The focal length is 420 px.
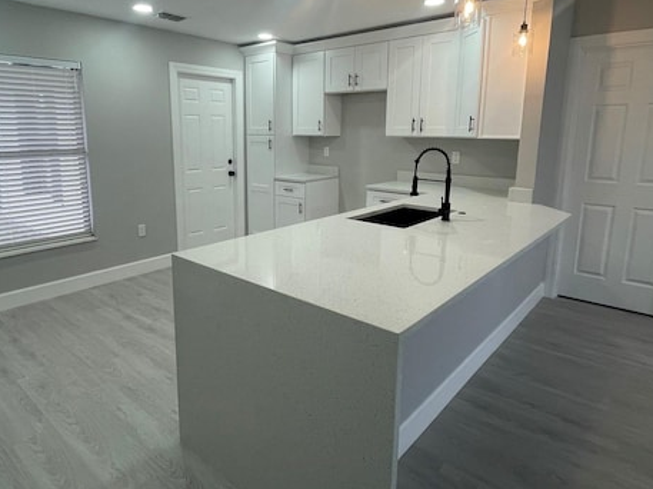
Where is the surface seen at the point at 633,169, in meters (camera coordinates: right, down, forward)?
(2.32, -0.59, 3.45)

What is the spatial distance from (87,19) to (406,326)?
12.5 feet

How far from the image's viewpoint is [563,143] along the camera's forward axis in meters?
3.61

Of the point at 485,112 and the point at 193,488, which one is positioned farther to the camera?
the point at 485,112

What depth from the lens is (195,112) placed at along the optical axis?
14.4ft

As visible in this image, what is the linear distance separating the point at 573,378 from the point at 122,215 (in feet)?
12.4

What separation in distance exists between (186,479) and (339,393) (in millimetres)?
956

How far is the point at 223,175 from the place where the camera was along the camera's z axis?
191 inches

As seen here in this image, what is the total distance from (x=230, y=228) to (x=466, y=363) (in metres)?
3.29

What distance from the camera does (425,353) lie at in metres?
2.14

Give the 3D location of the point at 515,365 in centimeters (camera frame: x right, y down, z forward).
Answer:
(114, 72, 281)

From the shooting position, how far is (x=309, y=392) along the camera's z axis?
1440mm

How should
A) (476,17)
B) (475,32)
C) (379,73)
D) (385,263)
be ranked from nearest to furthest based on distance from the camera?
(385,263) < (476,17) < (475,32) < (379,73)

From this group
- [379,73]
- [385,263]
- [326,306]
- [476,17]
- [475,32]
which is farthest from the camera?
[379,73]

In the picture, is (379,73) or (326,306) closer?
(326,306)

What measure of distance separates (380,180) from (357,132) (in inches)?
24.4

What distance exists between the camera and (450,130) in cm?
381

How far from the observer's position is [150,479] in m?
1.82

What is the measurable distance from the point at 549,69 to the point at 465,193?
1108 mm

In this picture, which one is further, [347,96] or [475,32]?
[347,96]

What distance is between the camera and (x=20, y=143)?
123 inches

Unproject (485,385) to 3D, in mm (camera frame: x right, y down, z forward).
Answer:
(882, 785, 2593)

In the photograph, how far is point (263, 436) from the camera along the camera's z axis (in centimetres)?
163
